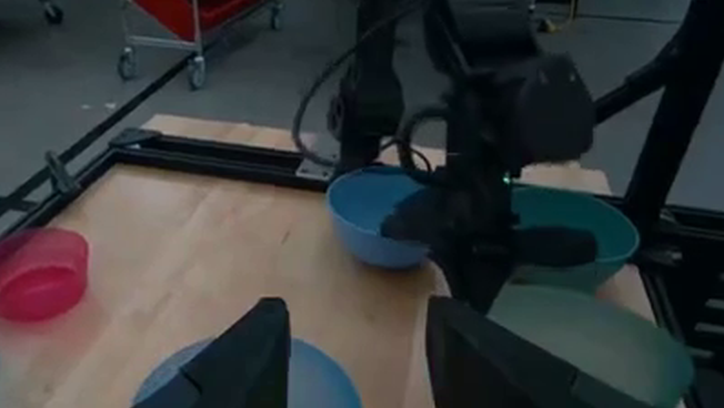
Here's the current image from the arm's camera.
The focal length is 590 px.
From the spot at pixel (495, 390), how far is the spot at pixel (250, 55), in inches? 147.4in
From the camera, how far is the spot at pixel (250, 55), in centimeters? 363.0cm
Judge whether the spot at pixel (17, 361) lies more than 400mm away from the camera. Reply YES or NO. YES
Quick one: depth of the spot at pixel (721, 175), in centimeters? 266.2cm
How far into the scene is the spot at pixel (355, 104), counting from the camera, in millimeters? 745mm
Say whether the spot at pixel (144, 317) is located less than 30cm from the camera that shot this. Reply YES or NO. NO
